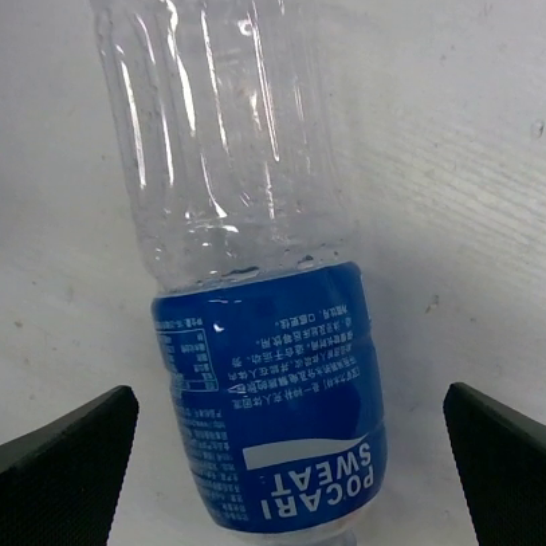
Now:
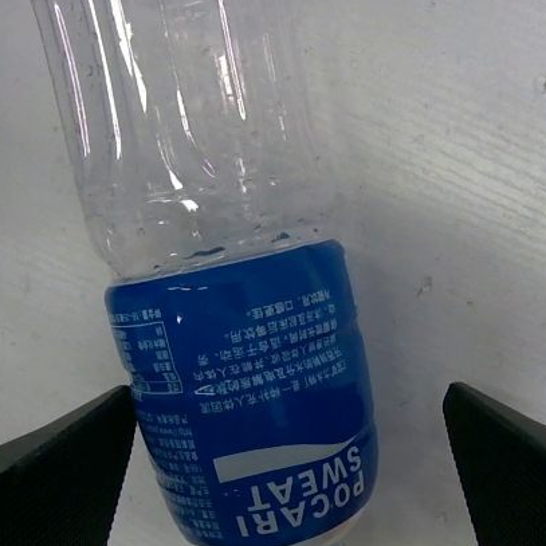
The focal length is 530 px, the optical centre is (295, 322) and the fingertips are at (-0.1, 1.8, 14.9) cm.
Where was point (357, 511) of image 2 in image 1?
[367, 502]
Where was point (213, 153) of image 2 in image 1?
[251, 187]
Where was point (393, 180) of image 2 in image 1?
[406, 210]
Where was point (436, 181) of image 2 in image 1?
[444, 212]
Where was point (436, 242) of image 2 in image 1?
[443, 265]
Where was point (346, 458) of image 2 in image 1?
[358, 453]
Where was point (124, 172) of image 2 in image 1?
[175, 201]
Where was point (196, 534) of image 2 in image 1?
[225, 517]
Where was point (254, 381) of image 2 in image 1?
[280, 382]
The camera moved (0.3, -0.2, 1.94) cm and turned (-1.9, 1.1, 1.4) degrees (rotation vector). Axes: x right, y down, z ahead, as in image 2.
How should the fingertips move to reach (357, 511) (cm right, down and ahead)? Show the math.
Same point in image 1: (367, 502)
Lens distortion: small
With the camera's turn undone = (367, 502) rotated by (1.9, -1.1, -1.4) degrees = (360, 481)
Parallax in y = 481 − 511 = -30 px
Pixels from centre = 481 − 322 = 159 px
Depth = (focal length × move down − pixels from centre × move ahead) ÷ parallax = (530 × (-0.2) − 159 × 1.94) ÷ (-30) = (-106 − 308.46) ÷ (-30) = -414.46 ÷ (-30) = 13.8 cm
Right of the camera = (x − centre x) × depth ÷ focal length = (357 − 295) × 13.8 ÷ 530 = 1.6 cm
Down from the camera = (y − centre y) × depth ÷ focal length = (511 − 322) × 13.8 ÷ 530 = 4.9 cm
Offset = (right, down, depth) − fingertips = (1.6, 4.9, 13.8) − (-0.1, 1.8, 14.9) = (1.7, 3.1, -1.1) cm
Between the fingers? maybe
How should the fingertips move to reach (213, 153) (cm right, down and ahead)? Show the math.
Same point in image 1: (251, 187)
Lens distortion: too large to triangulate
Depth ≈ 17.2 cm
Right of the camera = (x − centre x) × depth ÷ focal length = (213 − 295) × 17.2 ÷ 530 = -2.7 cm
Down from the camera = (y − centre y) × depth ÷ focal length = (153 − 322) × 17.2 ÷ 530 = -5.5 cm
Offset = (right, down, depth) − fingertips = (-2.7, -5.5, 17.2) − (-0.1, 1.8, 14.9) = (-2.6, -7.3, 2.3) cm
Between the fingers? no
